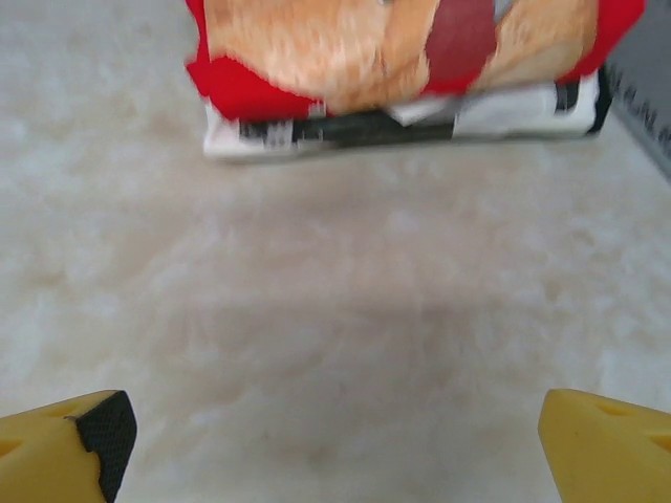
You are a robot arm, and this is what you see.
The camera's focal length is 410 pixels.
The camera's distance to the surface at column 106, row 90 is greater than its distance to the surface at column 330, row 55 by 0.12 meters.
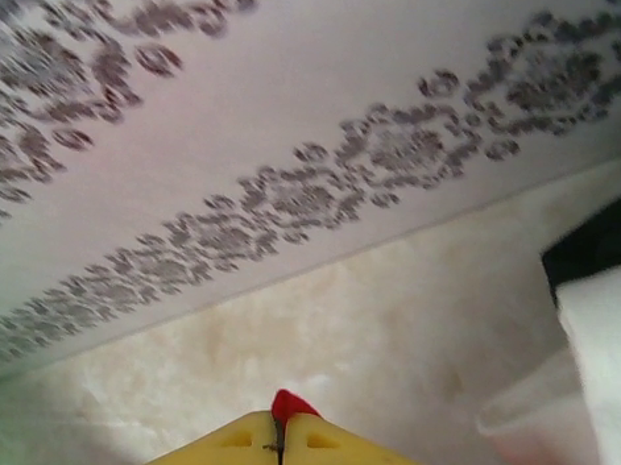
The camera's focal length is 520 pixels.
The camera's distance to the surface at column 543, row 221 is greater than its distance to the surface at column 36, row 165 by 0.03 meters.
